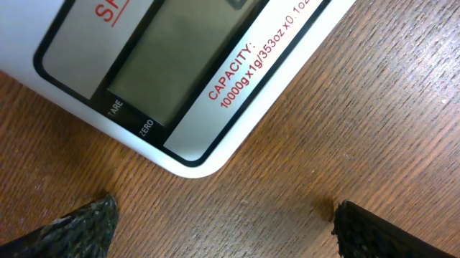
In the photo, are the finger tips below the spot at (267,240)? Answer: no
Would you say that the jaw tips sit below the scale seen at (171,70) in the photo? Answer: yes
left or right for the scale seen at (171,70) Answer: left
